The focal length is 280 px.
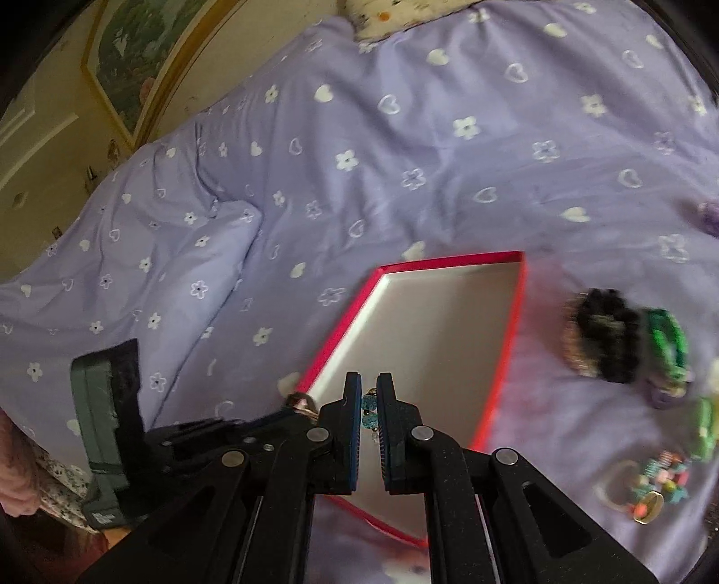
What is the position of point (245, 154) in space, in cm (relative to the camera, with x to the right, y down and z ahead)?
(-30.7, -39.4, 58.4)

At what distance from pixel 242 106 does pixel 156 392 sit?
705 millimetres

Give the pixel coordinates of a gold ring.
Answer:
(650, 511)

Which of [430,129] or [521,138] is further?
[430,129]

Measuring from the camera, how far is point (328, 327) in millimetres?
382

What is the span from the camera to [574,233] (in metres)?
0.242

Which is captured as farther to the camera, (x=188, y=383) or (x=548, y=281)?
(x=188, y=383)

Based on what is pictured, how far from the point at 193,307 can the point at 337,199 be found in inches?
16.34

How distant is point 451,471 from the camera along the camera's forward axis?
0.198 ft

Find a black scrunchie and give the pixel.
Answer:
(607, 333)

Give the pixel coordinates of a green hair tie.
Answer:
(670, 342)

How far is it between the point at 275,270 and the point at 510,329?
505 mm

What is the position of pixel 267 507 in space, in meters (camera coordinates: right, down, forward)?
(-0.022, 0.046, 0.048)

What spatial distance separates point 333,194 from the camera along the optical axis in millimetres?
530

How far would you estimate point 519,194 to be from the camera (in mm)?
322

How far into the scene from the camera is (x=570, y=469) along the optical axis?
4.94 inches

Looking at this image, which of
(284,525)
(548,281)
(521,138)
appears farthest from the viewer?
(521,138)

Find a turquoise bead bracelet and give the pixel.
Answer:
(370, 411)

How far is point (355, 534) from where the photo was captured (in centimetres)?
15.5

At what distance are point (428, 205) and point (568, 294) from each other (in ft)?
0.903

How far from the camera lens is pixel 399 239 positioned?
434 mm
